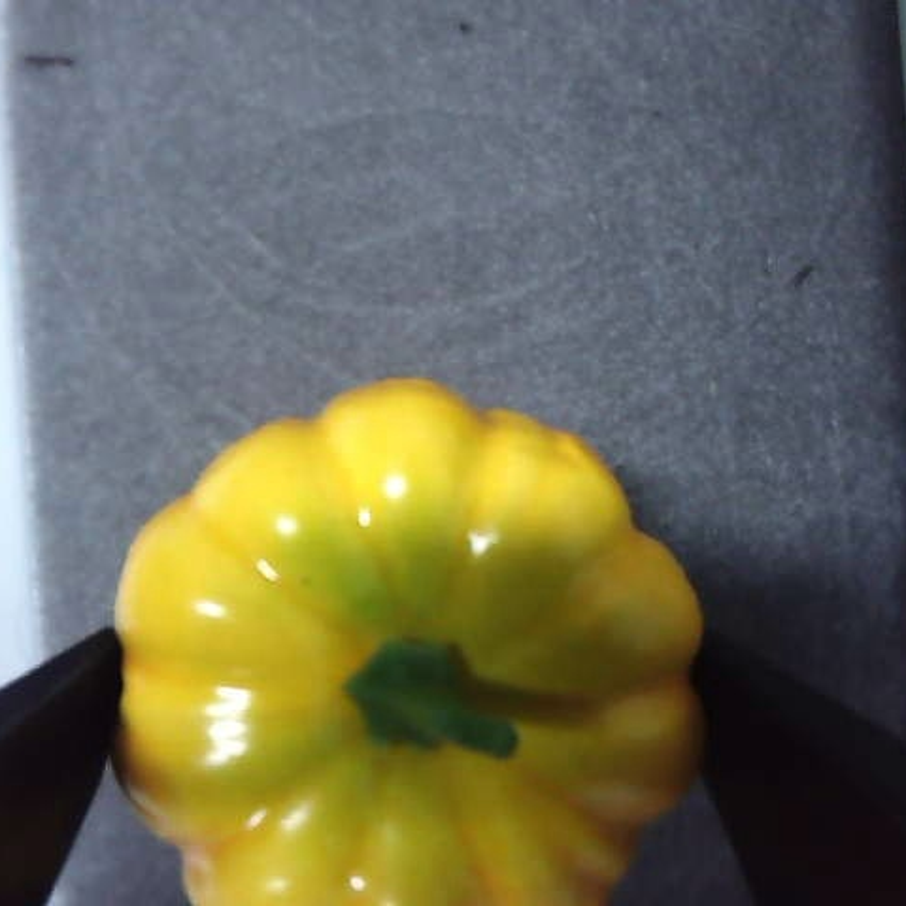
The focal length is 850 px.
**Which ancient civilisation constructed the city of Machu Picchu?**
The Inca civilisation.

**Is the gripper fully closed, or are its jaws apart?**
Its jaws are apart.

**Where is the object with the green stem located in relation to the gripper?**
Between the two gripper jaws.

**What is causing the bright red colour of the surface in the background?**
The surface is grey, not red.

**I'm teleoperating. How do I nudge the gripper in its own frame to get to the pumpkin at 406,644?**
1 mm left / 19 mm up / 26 mm back.

